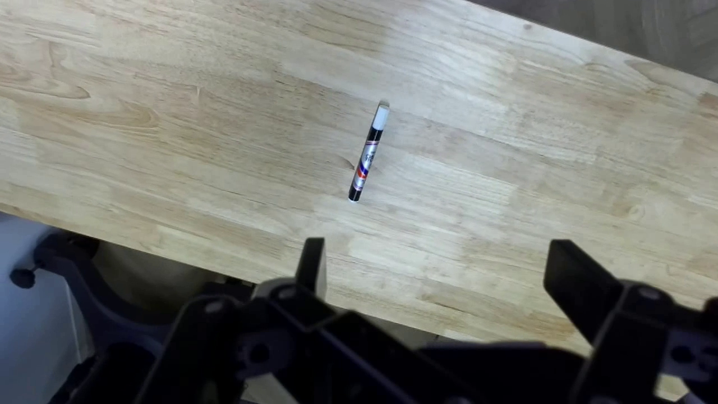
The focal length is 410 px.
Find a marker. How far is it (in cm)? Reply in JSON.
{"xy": [367, 157], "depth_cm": 54.7}
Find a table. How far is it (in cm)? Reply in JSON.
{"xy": [185, 141], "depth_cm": 58.1}
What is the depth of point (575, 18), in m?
1.041
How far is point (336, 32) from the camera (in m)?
0.479
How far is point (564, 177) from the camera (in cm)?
54.3
